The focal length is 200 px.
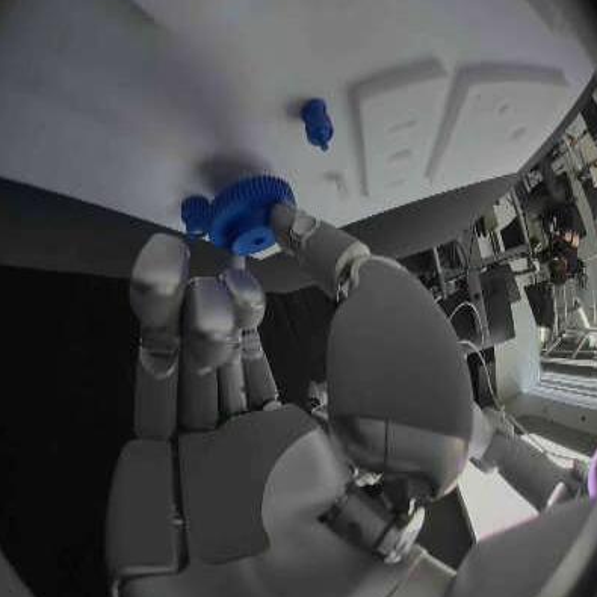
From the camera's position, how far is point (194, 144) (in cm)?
8.6

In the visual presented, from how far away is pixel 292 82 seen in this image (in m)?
0.070

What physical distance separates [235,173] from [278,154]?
3.0 centimetres

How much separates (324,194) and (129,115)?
0.149 m

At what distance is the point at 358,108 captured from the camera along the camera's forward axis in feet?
0.270

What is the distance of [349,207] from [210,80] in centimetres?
17.0

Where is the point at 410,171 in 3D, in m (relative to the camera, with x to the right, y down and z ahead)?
(0.096, -0.084, 0.145)

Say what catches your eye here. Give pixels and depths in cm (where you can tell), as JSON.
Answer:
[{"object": "small blue peg", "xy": [197, 209], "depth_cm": 12.4}, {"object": "gear", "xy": [250, 213]}]

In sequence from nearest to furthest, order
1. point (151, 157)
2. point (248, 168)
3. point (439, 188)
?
1. point (151, 157)
2. point (248, 168)
3. point (439, 188)

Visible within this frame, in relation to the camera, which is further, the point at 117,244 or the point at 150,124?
the point at 117,244

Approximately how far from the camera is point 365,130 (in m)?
0.097

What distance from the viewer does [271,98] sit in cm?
7.6

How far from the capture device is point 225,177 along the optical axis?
0.118m

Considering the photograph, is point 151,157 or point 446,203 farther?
point 446,203

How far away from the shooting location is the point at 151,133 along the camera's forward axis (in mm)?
69

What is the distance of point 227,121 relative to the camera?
8.1 cm

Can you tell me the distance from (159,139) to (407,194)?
219 millimetres

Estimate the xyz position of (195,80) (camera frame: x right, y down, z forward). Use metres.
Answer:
(-0.040, -0.070, 0.056)
